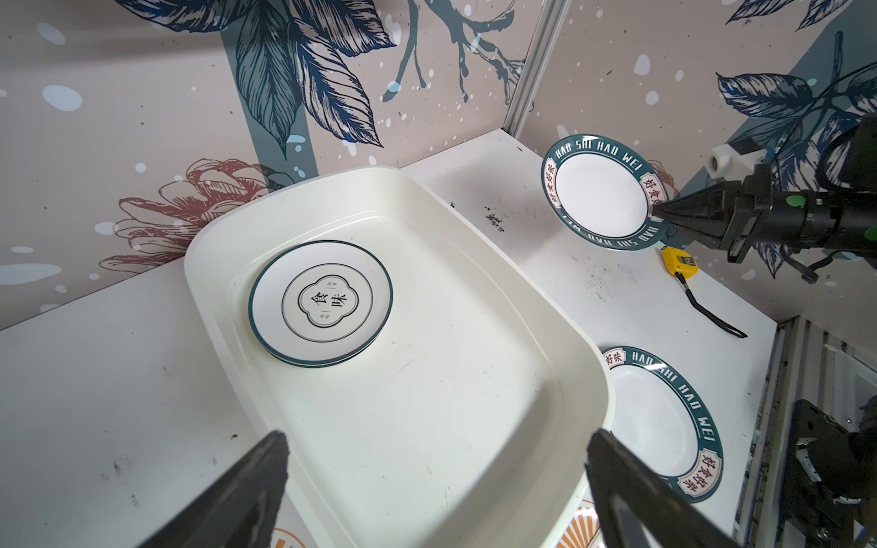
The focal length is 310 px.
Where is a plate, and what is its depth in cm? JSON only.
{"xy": [601, 185], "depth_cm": 44.1}
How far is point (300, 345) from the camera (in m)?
0.373
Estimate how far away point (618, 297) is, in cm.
54.6
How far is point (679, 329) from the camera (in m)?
0.527
